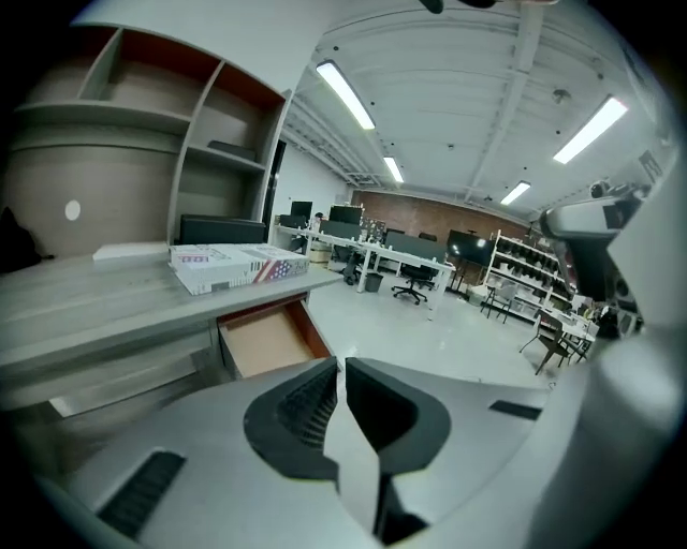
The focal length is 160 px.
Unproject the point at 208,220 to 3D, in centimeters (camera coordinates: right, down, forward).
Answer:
(-30.0, -12.7, 29.4)

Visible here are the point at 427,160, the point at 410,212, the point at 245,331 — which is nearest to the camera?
the point at 245,331

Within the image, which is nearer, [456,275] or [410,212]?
[456,275]

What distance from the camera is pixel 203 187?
1.254 feet

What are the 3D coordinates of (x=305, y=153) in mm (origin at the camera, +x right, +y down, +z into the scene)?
(-934, -3145, 3509)

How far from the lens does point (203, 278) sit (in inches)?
6.70

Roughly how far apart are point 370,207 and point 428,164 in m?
2.364

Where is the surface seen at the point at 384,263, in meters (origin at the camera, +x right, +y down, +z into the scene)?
(1.337, -0.413, 4.945)

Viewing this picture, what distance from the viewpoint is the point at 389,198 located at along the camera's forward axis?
4827 mm

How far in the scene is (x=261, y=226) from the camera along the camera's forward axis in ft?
1.353

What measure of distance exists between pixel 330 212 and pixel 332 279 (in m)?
2.690

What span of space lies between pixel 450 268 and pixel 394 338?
115.9cm

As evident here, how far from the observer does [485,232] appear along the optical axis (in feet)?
12.191

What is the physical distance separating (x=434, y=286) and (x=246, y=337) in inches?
194.91

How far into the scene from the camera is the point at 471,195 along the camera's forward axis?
355.4 centimetres

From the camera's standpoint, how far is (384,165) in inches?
140.41

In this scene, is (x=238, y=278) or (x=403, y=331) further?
(x=403, y=331)

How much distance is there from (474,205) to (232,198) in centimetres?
569.9

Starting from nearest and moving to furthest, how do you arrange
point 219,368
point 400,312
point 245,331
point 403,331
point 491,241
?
1. point 219,368
2. point 245,331
3. point 403,331
4. point 400,312
5. point 491,241

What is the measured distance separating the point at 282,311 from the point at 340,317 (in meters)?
1.435

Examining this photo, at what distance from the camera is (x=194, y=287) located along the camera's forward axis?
161 millimetres

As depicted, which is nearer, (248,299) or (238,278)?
(248,299)

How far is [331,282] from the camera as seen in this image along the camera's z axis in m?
0.364
